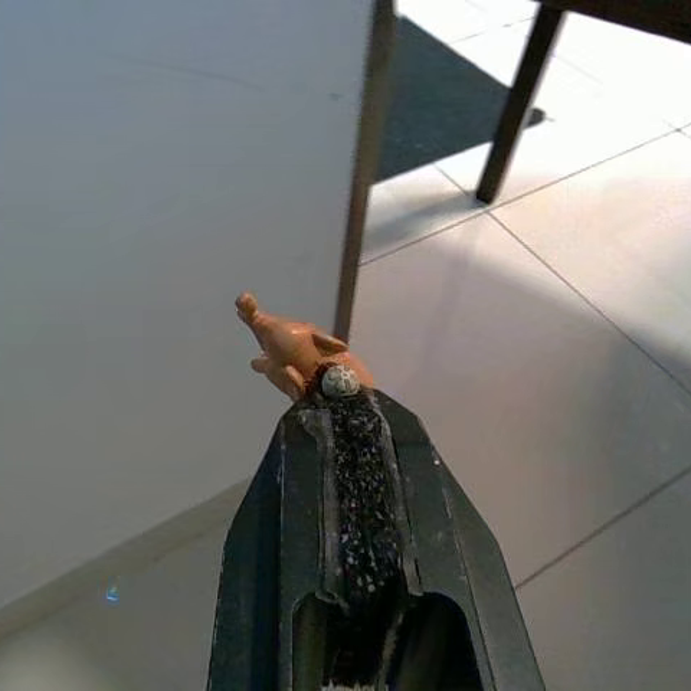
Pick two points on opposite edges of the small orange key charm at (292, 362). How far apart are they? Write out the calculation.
Physical span ≈ 1.4 cm
Edges: (279, 387), (313, 326)
Apparent span = √((313 − 279)² + (387 − 326)²) = 70 px
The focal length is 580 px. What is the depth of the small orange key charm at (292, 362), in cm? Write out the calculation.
Distance from the camera = focal length × physical span ÷ apparent span = 580 × 1.4 ÷ 70 = 11.6 cm
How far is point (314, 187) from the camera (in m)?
0.432
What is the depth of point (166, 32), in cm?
29.3
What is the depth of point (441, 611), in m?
0.069
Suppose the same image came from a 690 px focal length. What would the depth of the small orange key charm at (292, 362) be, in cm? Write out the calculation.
Distance from the camera = focal length × physical span ÷ apparent span = 690 × 1.4 ÷ 70 = 13.8 cm
